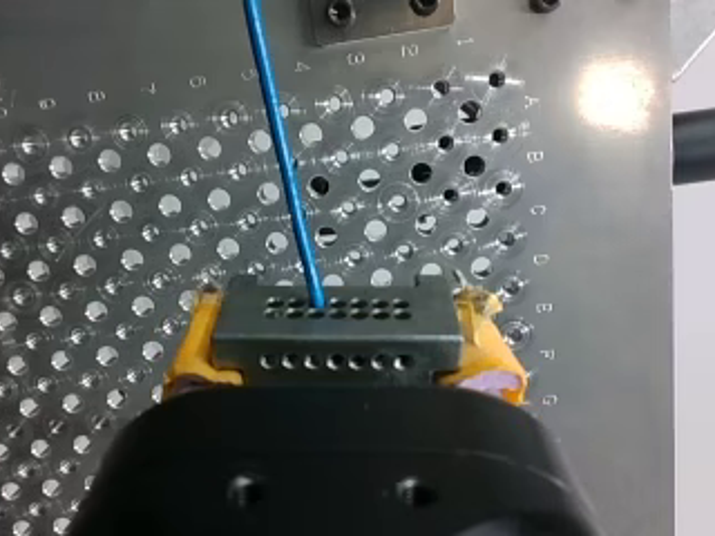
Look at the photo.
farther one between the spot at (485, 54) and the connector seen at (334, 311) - The spot at (485, 54).
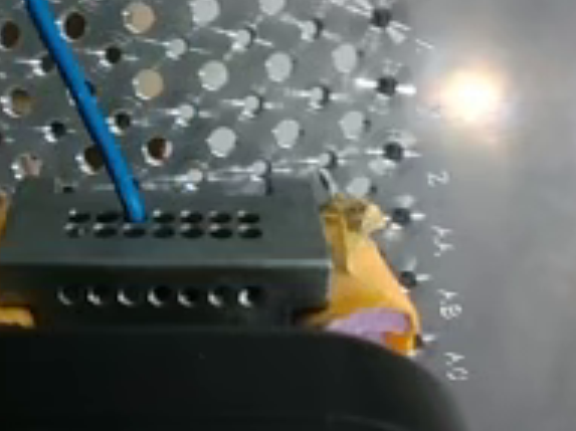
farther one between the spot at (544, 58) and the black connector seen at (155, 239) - The spot at (544, 58).
